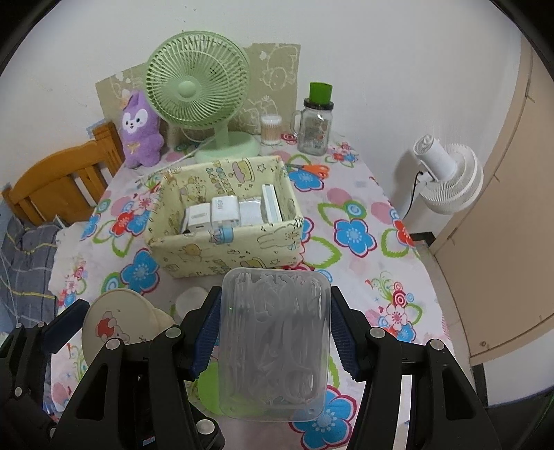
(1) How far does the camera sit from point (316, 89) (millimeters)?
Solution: I'd estimate 381 mm.
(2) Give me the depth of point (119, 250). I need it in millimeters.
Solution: Roughly 325 mm from the viewpoint.
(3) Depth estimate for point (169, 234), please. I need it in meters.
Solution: Maybe 0.284 m.
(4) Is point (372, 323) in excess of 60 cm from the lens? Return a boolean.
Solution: False
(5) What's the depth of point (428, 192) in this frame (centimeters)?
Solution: About 59.6 cm from the camera.
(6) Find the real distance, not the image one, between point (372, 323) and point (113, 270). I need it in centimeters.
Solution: Best guess: 43.3 cm.
